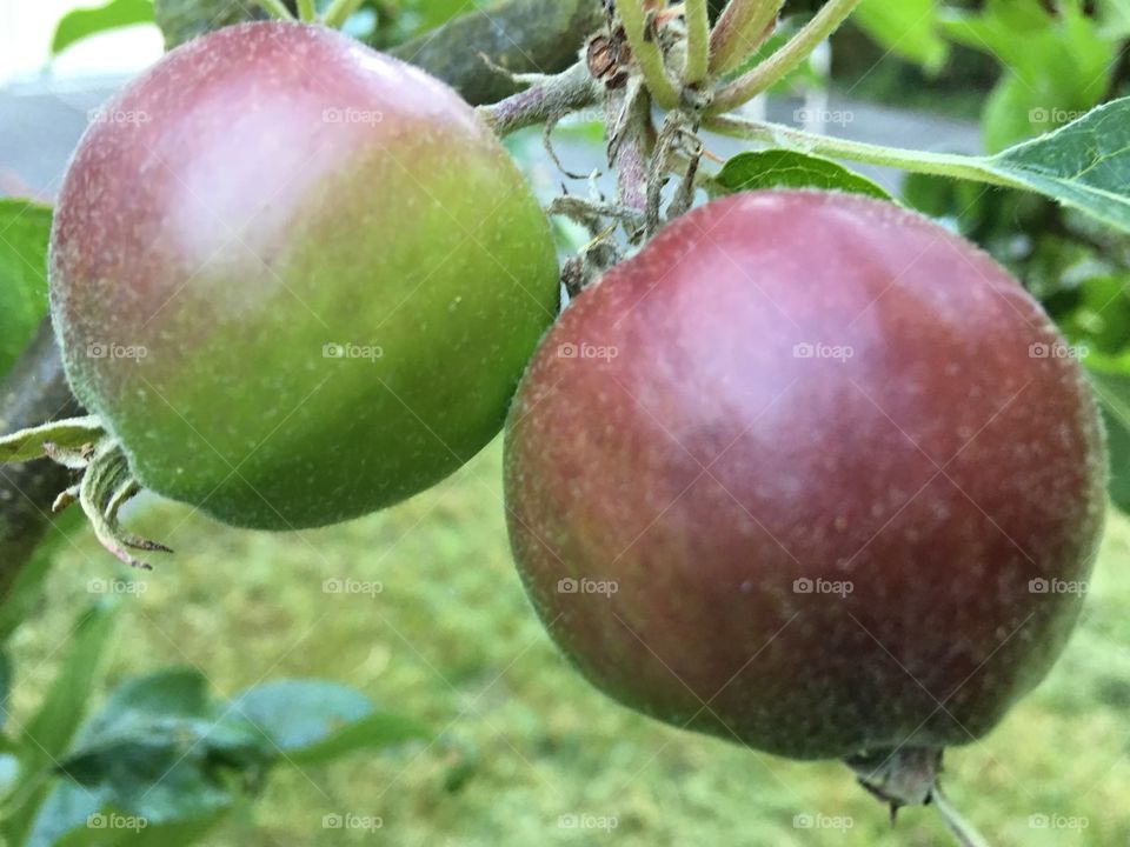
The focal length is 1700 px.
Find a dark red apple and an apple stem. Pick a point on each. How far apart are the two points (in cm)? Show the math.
Dark red apple: at (808, 479), depth ≈ 12.6 cm
Apple stem: at (542, 99), depth ≈ 15.0 cm
Difference across the image ≈ 3.8 cm
Depth difference = 15.0 - 12.6 = 2.4 cm
Total distance = √(difference across the image² + depth difference²) = √(3.8² + 2.4²) = 4.5 cm
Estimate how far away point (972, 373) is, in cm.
12.8
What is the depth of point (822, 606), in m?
0.128
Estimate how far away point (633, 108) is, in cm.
14.5
